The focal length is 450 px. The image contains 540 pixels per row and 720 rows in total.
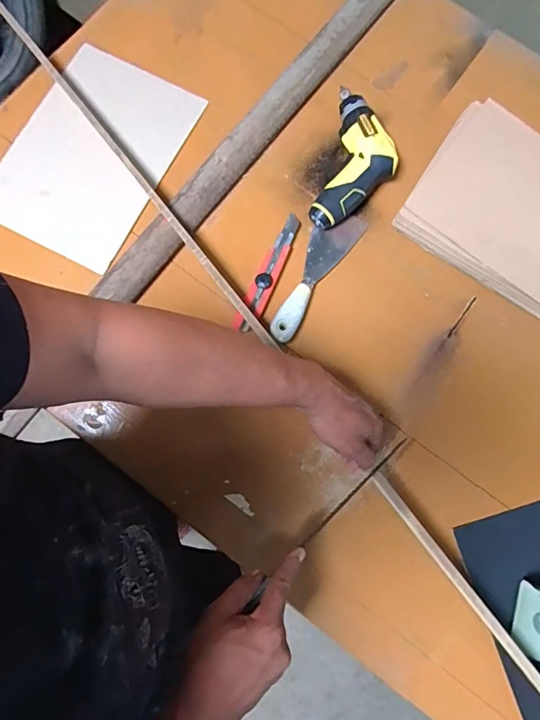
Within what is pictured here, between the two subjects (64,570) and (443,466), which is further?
(443,466)

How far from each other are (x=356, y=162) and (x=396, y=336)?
23.6cm

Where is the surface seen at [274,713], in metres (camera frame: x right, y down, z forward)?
(0.011, 0.930, 1.188)

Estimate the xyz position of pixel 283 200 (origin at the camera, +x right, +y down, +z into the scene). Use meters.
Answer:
(0.019, -0.221, 0.628)

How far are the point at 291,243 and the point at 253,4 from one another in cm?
41.4

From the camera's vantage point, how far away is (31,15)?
139.3 centimetres

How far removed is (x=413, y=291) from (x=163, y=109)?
44.5 cm

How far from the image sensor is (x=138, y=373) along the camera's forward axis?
1.087 feet

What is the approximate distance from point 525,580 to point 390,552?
16.2 centimetres

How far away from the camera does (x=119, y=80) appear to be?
654 millimetres

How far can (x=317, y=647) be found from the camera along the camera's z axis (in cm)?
122.7

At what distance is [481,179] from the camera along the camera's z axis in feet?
1.97

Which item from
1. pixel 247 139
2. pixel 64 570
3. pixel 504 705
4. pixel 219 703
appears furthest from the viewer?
pixel 247 139

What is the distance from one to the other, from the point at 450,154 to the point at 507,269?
0.17m

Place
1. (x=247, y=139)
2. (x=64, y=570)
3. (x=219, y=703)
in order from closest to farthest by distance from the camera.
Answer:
(x=64, y=570), (x=219, y=703), (x=247, y=139)

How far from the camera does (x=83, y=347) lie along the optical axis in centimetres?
29.4

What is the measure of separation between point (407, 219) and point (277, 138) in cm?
21.8

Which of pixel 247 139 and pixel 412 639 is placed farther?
pixel 247 139

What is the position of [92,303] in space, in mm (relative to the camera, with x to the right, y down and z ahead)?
(-122, -39, 310)

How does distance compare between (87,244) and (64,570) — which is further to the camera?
(87,244)

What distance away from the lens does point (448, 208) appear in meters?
0.59

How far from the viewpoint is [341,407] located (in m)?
0.47

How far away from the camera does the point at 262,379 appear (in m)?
0.40
